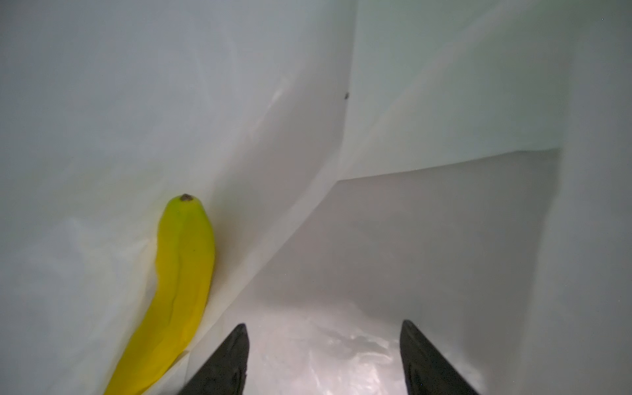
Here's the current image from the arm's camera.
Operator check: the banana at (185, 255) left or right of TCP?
Left, I think.
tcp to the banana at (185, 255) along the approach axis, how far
About 5.8 centimeters along the axis.
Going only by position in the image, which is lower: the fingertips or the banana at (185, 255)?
In the image, the fingertips appear lower than the banana at (185, 255).
